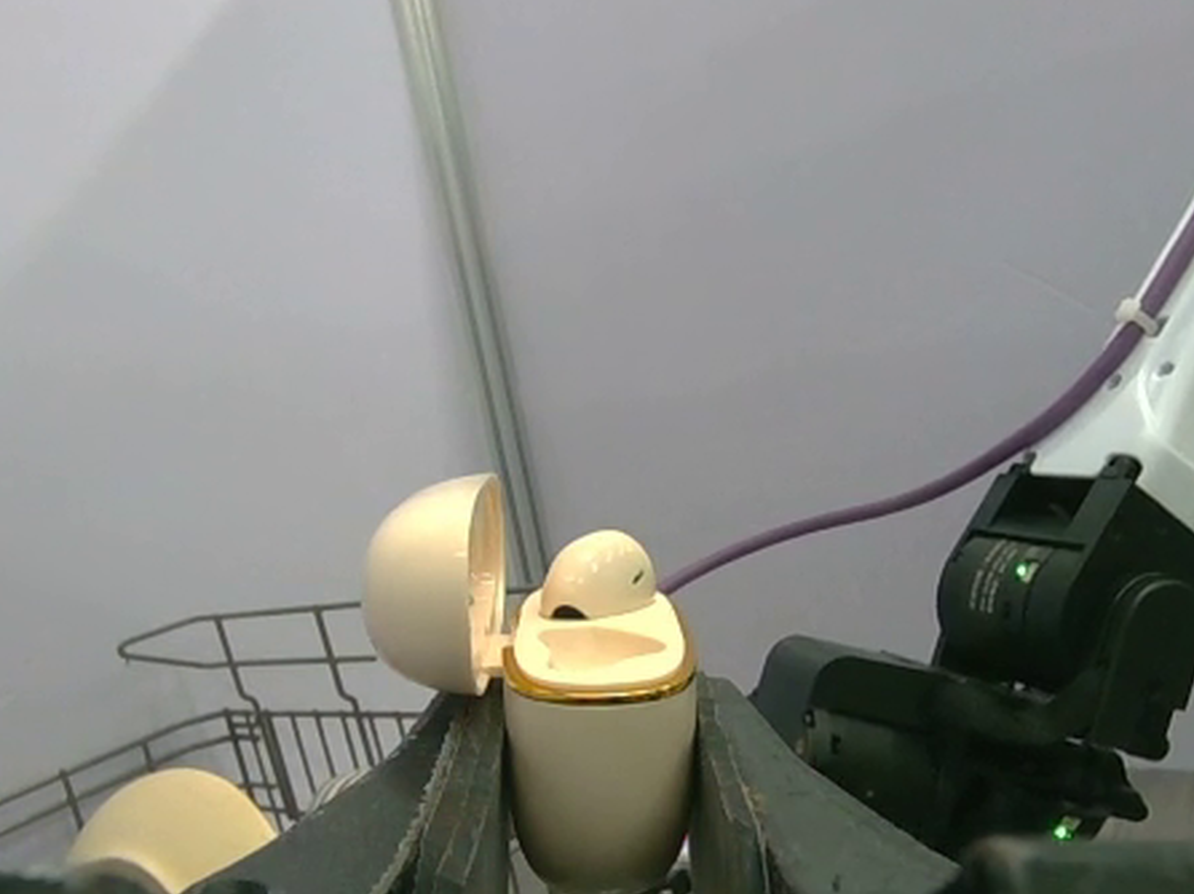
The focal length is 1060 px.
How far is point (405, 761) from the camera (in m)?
0.11
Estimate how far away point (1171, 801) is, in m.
0.70
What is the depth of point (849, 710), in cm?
31.3
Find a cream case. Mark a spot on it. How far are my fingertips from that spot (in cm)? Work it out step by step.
Where the fingertips would meet: pixel (602, 697), depth: about 14.9 cm
Cream case: pixel (598, 683), depth: about 11.3 cm
Ahead = object depth - fingertip depth = 11.3 - 14.9 = -3.6 cm
Right of the fingertips: about 0.0 cm
Down from the fingertips: about -0.6 cm
Straight-line distance = sqrt(ahead^2 + right^2 + down^2) = sqrt((-3.6)^2 + 0.0^2 + (-0.6)^2) = 3.6 cm
